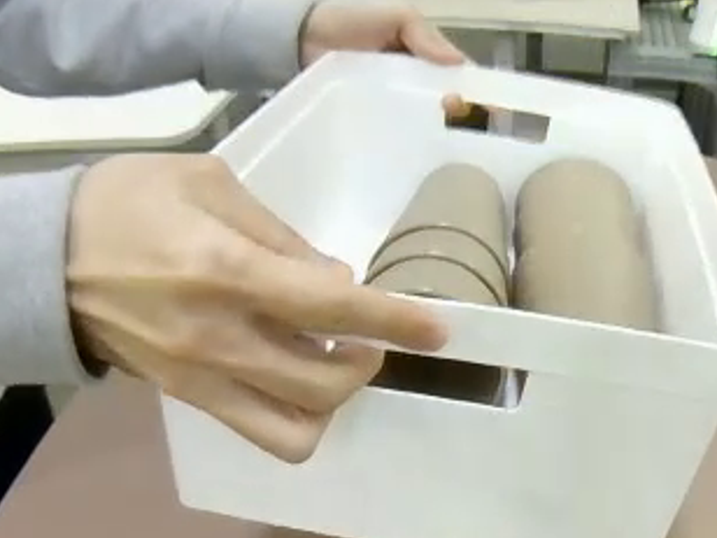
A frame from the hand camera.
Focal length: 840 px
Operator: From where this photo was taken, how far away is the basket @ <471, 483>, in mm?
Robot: 351 mm
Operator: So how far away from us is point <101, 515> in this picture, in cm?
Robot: 59.5 cm
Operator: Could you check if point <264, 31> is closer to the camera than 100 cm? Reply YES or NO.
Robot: YES
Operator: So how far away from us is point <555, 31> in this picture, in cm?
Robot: 183.0 cm
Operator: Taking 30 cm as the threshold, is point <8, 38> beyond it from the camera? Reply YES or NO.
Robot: YES
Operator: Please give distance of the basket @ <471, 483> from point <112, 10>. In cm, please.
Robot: 47.0 cm
